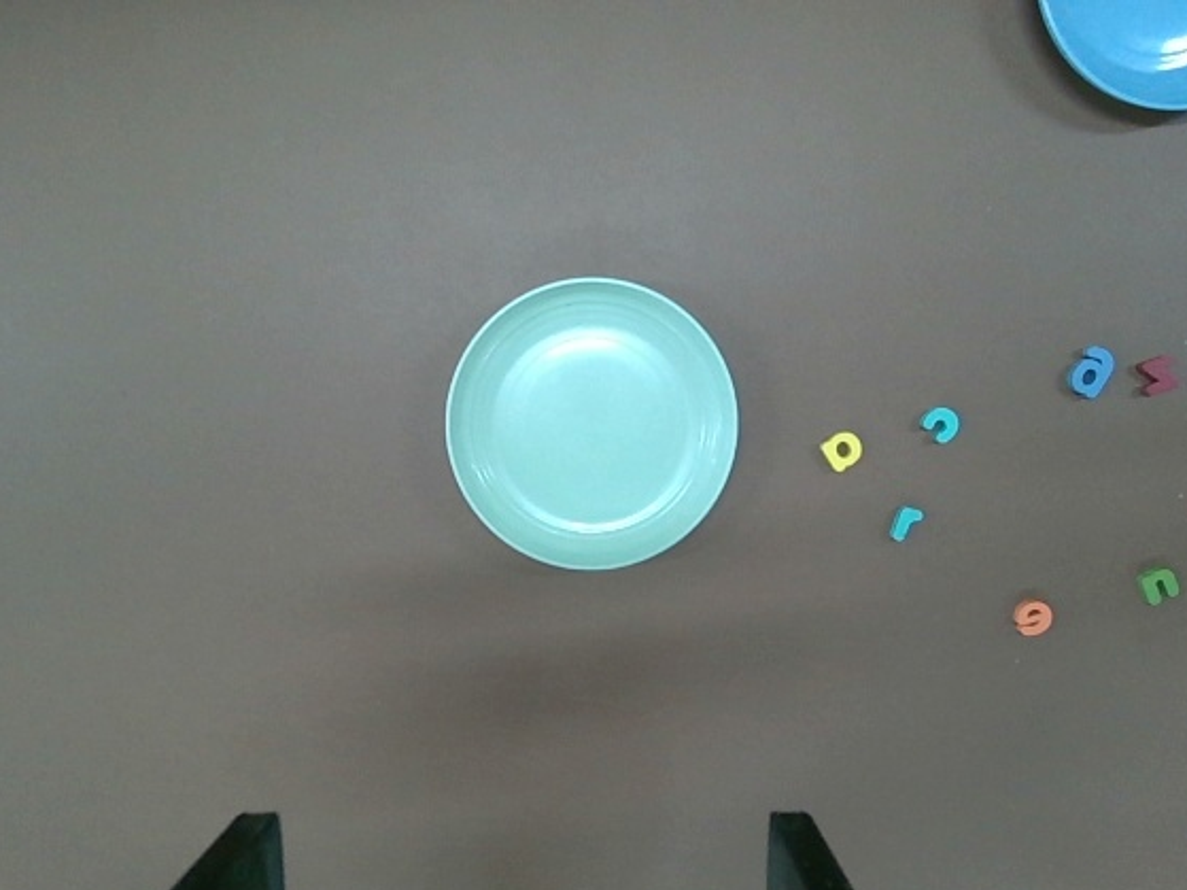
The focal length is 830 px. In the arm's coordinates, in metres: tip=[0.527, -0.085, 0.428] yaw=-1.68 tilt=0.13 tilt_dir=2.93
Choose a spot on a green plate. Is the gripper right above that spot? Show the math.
Green plate: pixel (589, 408)
Spot straight below the gripper: (573, 478)
Error right in the picture ≈ 0.012 m
Error up in the picture ≈ 0.049 m
Picture right, in the arm's axes = (cos(yaw), sin(yaw)) = (cos(-1.68), sin(-1.68)) = (-0.109, -0.994)
Picture up, in the arm's axes = (-sin(yaw), cos(yaw)) = (0.994, -0.109)
Move = error right · picture right + error up · picture up = 0.012 · (-0.109, -0.994) + 0.049 · (0.994, -0.109) = (0.047, -0.017) m
Goal = tip + move = (0.527, -0.085) + (0.047, -0.017) = (0.574, -0.102) m
Length of the move = √(0.047² + (-0.017)²) = 0.050 m
Lined up (within 0.02 m)? 0.050 ≥ 0.02, so no
